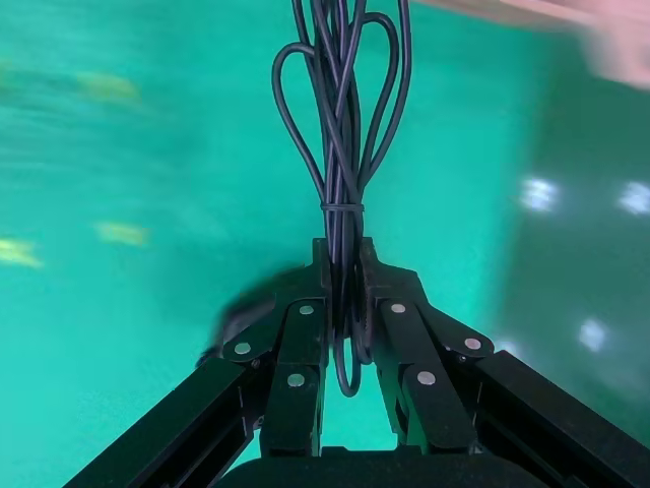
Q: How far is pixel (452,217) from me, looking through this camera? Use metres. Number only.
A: 0.347
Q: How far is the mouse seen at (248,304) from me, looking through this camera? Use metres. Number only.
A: 0.283
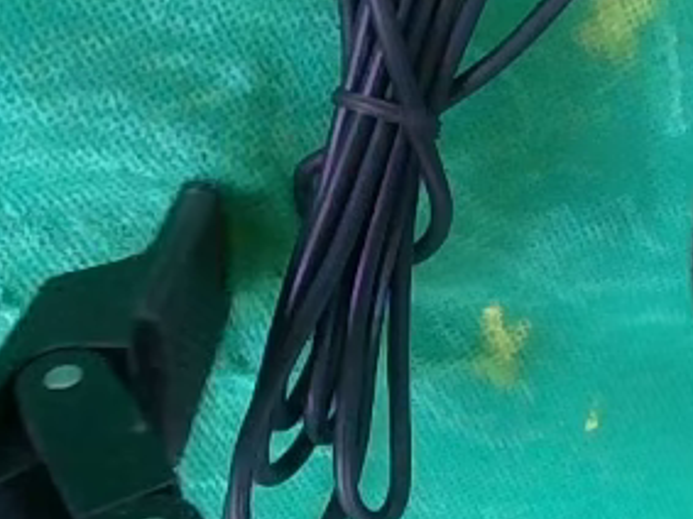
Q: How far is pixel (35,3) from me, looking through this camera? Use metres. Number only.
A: 0.140
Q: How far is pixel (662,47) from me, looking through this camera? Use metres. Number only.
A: 0.166
